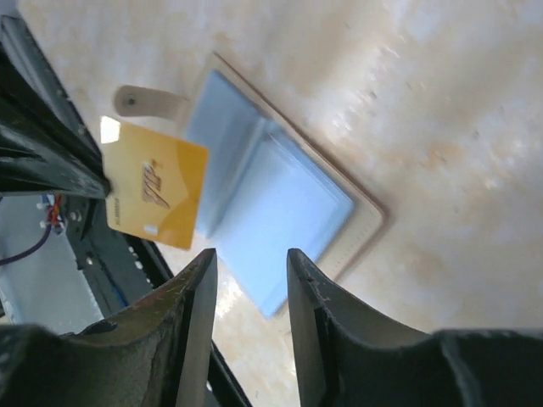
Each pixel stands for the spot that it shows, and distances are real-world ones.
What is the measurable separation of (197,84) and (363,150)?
0.138 m

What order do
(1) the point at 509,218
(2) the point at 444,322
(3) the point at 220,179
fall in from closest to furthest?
(1) the point at 509,218
(2) the point at 444,322
(3) the point at 220,179

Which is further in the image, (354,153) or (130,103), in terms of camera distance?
(130,103)

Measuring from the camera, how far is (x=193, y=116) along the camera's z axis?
0.840 ft

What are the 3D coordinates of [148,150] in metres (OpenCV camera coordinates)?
(-0.061, -0.026, 0.181)

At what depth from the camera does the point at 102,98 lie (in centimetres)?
36.1

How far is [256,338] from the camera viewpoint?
245 mm

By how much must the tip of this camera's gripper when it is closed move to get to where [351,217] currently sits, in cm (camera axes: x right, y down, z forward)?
(4.8, -1.5, 3.4)

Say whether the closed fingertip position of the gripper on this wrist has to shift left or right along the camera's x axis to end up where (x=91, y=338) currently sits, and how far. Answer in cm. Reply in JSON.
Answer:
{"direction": "left", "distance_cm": 2.2}

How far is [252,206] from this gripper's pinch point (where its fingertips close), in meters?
0.080

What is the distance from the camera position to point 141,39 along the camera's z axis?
300 millimetres

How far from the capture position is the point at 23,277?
0.647m

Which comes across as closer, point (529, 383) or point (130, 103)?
point (529, 383)

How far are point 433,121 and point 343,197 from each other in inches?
2.04

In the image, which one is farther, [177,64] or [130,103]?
[177,64]

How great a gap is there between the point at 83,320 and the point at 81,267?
0.252 ft

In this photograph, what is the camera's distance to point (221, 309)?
268 mm

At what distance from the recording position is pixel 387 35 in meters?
0.163

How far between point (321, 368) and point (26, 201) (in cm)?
65.5

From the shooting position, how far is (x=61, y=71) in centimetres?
42.7

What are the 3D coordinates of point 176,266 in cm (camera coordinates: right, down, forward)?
(-7.9, 5.2, 30.2)

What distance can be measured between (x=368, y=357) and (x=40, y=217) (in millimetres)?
612

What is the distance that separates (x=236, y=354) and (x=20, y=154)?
186 millimetres

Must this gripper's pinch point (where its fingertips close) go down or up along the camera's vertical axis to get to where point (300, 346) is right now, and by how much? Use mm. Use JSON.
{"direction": "down", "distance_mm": 21}

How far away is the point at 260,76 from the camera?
21.6cm

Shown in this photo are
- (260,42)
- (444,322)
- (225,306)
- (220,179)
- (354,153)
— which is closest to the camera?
(444,322)

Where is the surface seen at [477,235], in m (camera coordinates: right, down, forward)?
(0.082, 0.013, 0.148)
